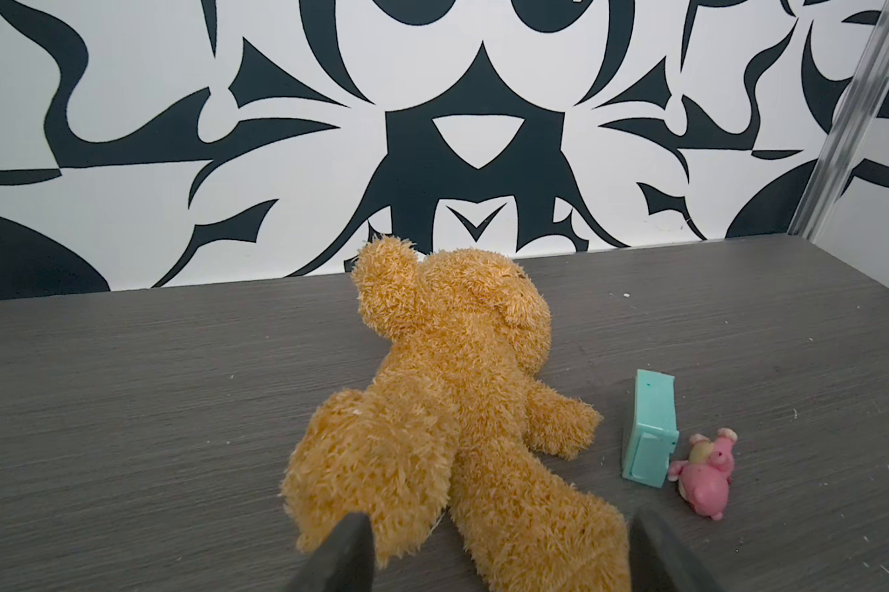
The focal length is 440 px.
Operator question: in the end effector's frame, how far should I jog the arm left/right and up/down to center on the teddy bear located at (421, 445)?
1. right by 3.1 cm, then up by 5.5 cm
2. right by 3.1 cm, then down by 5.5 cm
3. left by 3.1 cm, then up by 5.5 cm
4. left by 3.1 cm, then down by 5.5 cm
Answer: 4. left by 3.1 cm, then down by 5.5 cm
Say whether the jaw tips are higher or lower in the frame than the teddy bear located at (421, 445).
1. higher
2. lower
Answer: 2. lower
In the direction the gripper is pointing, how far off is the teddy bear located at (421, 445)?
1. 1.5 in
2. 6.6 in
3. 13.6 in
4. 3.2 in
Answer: 4. 3.2 in
